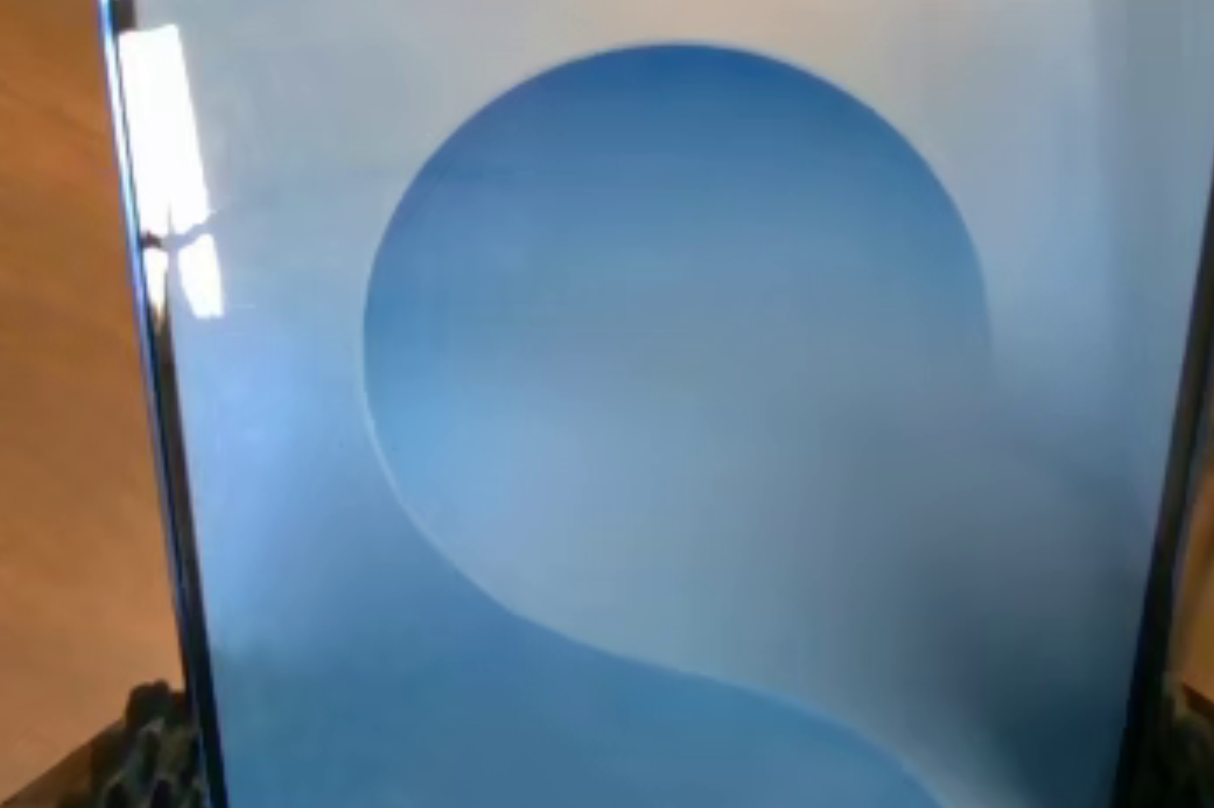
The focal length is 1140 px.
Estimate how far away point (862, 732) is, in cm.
8.8
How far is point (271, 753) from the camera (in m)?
0.086
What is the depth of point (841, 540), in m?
0.084
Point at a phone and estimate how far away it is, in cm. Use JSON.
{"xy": [690, 47], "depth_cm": 7.4}
